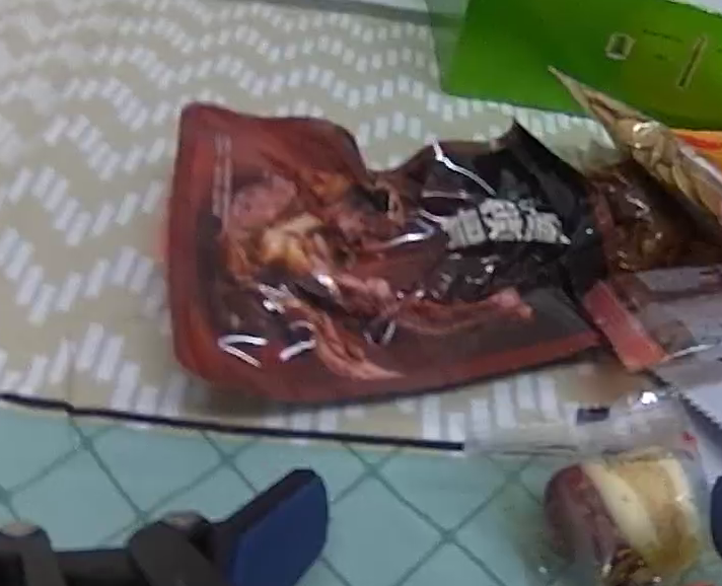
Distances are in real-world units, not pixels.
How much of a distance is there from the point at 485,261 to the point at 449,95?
0.446ft

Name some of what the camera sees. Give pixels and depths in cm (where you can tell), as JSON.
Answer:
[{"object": "worktop", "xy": [5, 153], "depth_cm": 26.1}, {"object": "clear-wrapped layered cake snack", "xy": [629, 523]}]

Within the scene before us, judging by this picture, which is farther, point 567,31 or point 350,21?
point 350,21

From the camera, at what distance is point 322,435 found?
194mm

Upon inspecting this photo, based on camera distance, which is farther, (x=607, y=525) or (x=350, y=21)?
(x=350, y=21)

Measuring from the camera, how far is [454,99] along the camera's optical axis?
1.096ft

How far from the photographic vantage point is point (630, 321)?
21.3 cm

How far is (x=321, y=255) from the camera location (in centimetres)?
21.5

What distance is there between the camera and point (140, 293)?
0.221 metres

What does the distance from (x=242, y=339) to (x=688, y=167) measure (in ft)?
0.499

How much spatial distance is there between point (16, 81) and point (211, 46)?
0.313ft

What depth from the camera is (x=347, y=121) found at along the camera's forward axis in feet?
1.008

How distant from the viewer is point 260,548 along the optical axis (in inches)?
4.76

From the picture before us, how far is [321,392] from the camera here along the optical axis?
19.6cm

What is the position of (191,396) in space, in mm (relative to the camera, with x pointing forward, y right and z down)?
(197, -46, 27)

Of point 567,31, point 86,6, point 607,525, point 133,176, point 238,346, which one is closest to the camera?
point 607,525

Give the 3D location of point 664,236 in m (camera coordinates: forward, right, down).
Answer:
(0.247, 0.105, -0.020)

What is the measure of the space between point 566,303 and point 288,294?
0.087m
